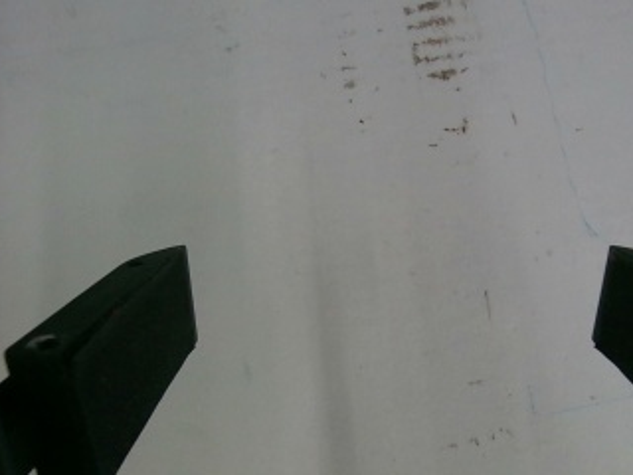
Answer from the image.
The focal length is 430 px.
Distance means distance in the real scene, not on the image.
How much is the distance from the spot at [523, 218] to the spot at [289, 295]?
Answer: 13.1cm
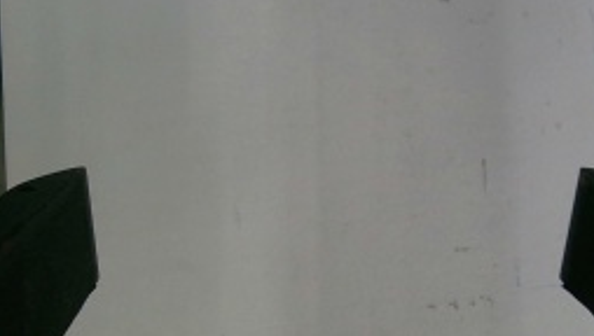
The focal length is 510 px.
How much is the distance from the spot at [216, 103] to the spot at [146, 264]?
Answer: 8.5cm
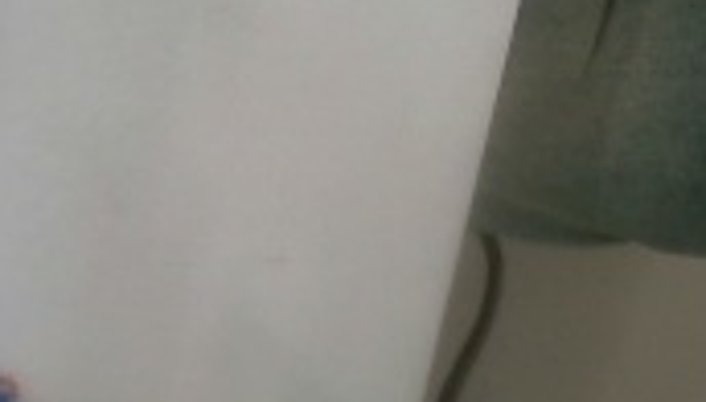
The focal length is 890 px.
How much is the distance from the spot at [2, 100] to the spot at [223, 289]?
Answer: 9.3cm
